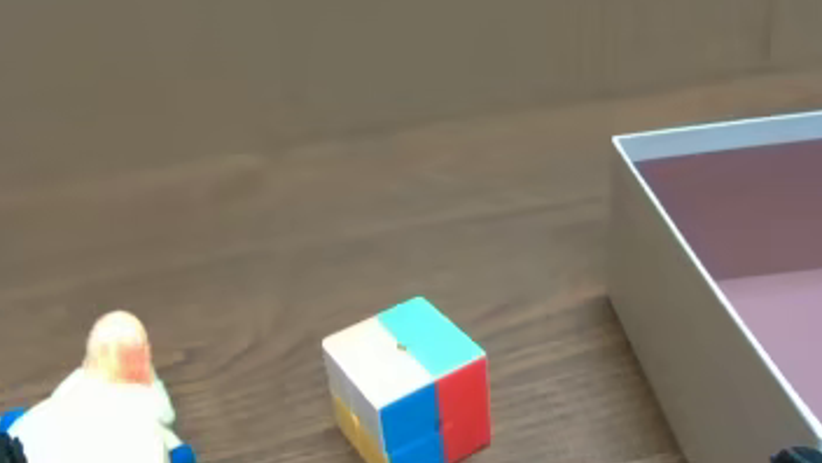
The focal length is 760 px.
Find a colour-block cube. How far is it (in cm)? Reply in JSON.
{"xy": [405, 363], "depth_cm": 29.0}
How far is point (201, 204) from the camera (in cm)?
53.1
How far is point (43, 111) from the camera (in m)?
0.571
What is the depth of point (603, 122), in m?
0.577
